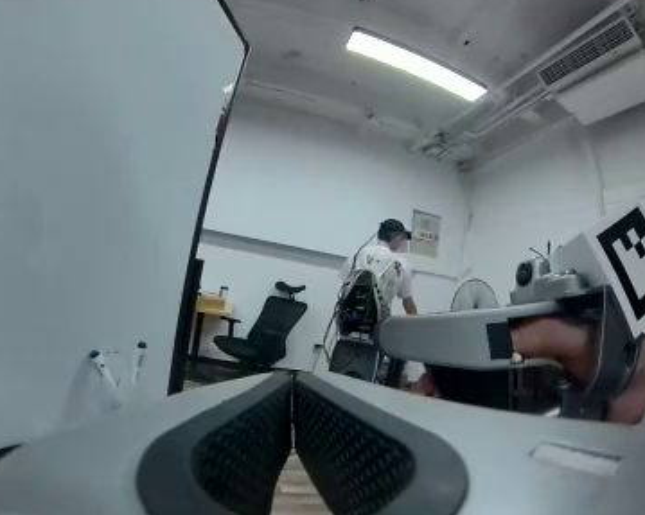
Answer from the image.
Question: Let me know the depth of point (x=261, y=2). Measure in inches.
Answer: Depth: 68.2 inches.

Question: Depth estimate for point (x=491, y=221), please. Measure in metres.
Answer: 3.329 metres, roughly.

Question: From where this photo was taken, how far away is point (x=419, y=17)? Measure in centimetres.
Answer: About 188.6 centimetres.

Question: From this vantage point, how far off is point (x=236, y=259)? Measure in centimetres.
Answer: That's 286.6 centimetres.

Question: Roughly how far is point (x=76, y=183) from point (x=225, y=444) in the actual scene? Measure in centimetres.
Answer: approx 38.1 centimetres

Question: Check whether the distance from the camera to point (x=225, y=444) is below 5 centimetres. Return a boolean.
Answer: false

